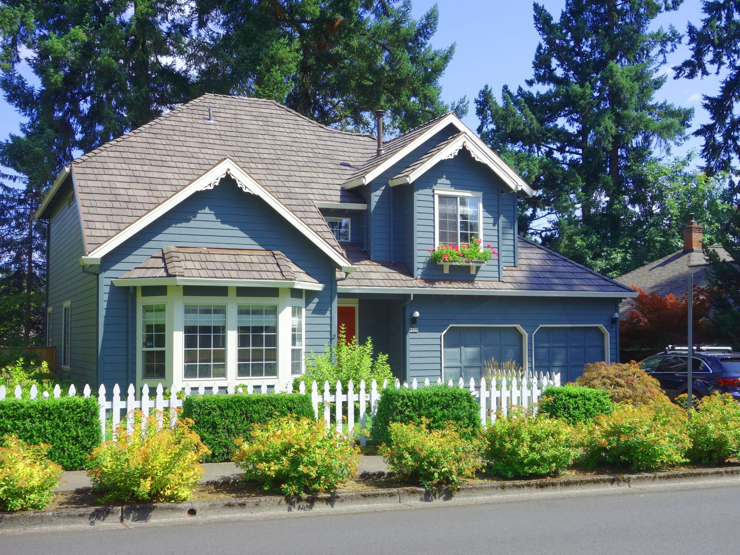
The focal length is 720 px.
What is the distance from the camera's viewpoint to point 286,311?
14708mm

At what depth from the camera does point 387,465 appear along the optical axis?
10452mm

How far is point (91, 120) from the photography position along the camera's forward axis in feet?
100

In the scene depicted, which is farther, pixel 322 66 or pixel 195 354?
pixel 322 66

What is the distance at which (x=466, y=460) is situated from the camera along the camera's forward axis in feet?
29.8

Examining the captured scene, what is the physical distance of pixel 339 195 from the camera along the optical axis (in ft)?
61.2

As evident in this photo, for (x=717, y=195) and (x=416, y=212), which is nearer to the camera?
(x=416, y=212)

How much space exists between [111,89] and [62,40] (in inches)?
109

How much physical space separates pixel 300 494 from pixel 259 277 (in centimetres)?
643

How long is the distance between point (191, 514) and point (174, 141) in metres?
11.9

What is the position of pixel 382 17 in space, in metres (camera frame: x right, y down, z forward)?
(0.58, -12.12, 33.59)

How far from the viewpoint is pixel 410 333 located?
58.3 feet

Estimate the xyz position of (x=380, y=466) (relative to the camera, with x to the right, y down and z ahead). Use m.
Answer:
(0.16, 2.72, 10.40)

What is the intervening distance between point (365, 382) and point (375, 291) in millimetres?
3714

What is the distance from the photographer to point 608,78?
120ft

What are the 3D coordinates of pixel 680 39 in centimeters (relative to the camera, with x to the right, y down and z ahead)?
(1660, -1274, 3844)

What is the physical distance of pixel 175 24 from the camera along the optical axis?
1270 inches

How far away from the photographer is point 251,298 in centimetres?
1435

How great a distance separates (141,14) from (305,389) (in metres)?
21.6

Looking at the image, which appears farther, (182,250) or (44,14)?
(44,14)

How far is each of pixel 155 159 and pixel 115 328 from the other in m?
4.68

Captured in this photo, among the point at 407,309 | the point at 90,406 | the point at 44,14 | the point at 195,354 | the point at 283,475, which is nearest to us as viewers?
the point at 283,475

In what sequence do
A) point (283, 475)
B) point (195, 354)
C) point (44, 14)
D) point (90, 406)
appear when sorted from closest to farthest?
point (283, 475) → point (90, 406) → point (195, 354) → point (44, 14)
